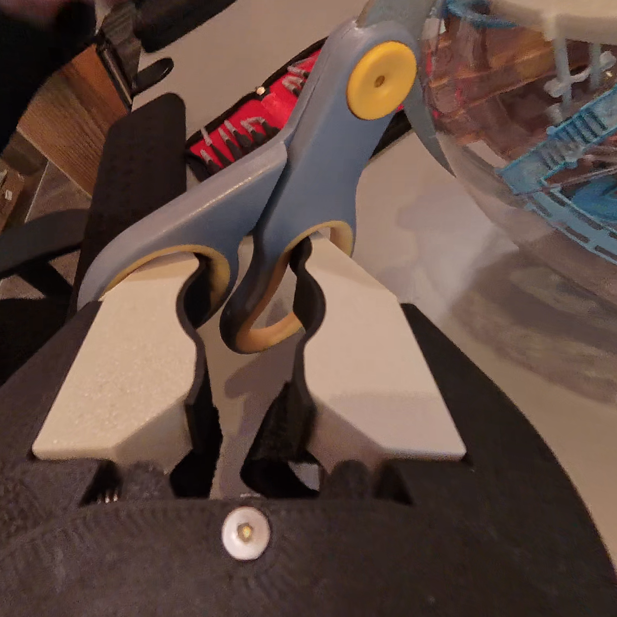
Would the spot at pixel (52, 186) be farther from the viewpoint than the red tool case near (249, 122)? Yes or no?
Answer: yes
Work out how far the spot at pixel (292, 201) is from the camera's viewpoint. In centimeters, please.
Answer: ~10.2 cm
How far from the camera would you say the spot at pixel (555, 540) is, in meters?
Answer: ~0.063 m
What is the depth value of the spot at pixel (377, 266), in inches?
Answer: ~9.1 in
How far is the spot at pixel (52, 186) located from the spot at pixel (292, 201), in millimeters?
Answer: ~2690 mm
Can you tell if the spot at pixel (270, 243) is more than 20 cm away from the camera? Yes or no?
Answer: no
